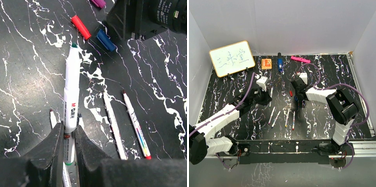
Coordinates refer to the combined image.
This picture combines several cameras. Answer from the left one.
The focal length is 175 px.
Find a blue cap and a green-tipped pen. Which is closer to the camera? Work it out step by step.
Blue cap: pixel (105, 39), depth ~ 30.0 cm
Green-tipped pen: pixel (71, 93), depth ~ 11.3 cm
Comparison: 11.3 < 30.0
Closer to the camera: green-tipped pen
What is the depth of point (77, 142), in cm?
10.6
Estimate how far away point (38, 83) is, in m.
0.27
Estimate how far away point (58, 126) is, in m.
0.14
